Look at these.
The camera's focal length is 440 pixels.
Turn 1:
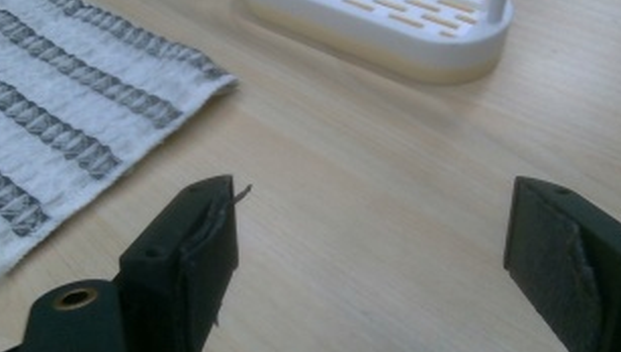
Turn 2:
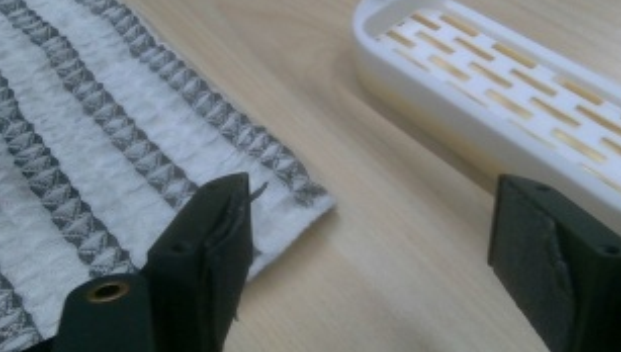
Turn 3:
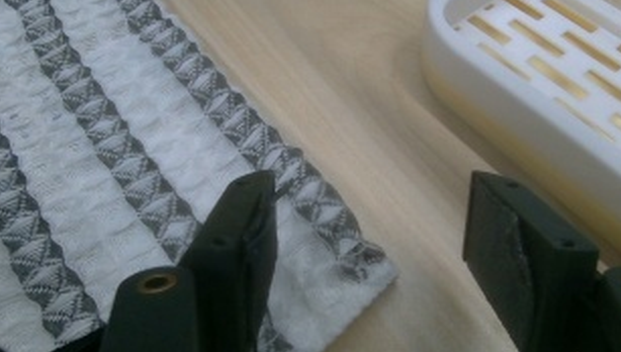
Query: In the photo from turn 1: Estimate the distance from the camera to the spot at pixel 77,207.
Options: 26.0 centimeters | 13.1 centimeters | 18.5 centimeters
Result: 18.5 centimeters
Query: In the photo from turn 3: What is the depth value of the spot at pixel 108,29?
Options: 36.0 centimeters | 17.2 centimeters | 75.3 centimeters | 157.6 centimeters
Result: 17.2 centimeters
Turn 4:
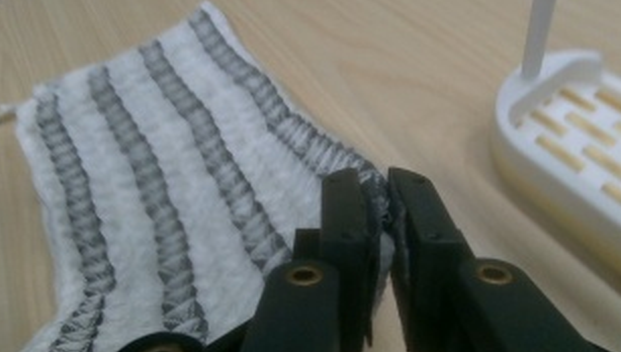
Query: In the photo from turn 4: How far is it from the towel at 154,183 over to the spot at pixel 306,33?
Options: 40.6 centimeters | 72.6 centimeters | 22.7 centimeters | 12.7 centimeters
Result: 12.7 centimeters
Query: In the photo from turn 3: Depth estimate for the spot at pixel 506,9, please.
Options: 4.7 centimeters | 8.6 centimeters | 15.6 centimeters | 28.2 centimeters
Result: 15.6 centimeters
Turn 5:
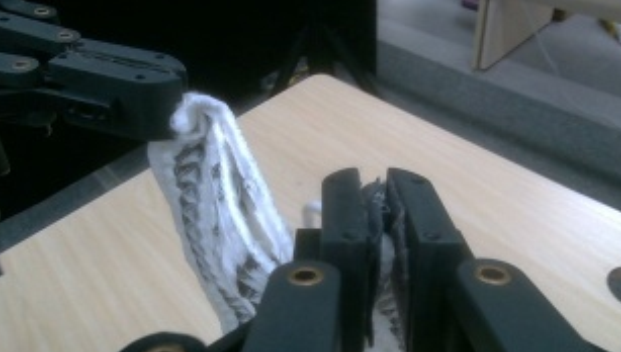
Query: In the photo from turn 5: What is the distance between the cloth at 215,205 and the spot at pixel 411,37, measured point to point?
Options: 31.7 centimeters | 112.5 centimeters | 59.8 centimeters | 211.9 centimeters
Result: 211.9 centimeters
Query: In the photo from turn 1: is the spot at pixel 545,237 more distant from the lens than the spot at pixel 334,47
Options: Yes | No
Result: No
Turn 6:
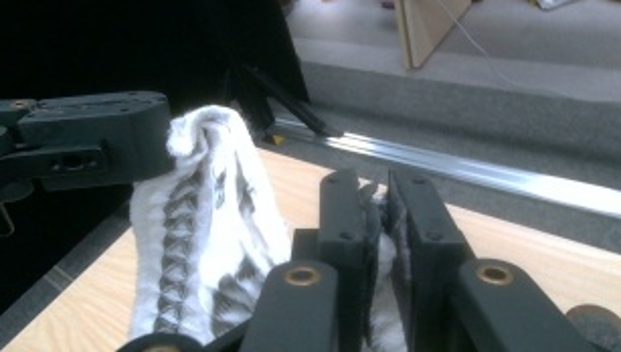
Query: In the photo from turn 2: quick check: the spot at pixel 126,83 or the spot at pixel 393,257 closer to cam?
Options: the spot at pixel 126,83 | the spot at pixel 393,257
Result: the spot at pixel 393,257
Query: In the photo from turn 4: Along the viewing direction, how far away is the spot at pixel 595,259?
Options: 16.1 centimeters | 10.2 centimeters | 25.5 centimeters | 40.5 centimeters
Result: 16.1 centimeters
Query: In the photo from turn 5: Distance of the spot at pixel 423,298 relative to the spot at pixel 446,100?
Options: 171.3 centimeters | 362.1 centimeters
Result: 171.3 centimeters
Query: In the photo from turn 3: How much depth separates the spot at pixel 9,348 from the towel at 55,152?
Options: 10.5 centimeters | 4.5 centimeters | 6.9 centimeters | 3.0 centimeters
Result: 3.0 centimeters
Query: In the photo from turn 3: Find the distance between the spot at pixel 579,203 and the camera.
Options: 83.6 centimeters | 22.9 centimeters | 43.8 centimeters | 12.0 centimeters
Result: 12.0 centimeters
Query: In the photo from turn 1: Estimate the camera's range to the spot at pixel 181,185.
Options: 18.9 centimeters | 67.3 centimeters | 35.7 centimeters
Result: 18.9 centimeters
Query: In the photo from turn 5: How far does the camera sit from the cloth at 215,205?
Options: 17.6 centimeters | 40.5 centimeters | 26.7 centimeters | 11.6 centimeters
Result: 11.6 centimeters
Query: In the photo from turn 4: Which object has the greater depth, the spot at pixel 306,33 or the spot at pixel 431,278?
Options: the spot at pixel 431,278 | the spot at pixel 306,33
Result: the spot at pixel 306,33
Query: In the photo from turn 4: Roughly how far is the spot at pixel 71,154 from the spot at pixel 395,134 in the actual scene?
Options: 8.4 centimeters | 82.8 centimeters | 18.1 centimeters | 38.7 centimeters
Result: 18.1 centimeters
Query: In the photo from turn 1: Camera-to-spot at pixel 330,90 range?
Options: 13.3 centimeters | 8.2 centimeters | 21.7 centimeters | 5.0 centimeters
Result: 21.7 centimeters
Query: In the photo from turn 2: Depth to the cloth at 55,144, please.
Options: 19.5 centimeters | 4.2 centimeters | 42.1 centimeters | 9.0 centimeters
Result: 19.5 centimeters
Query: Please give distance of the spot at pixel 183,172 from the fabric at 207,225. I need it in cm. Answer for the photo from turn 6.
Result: 2.1 centimeters
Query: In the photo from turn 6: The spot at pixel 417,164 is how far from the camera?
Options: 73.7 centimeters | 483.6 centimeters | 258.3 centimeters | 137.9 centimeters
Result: 137.9 centimeters
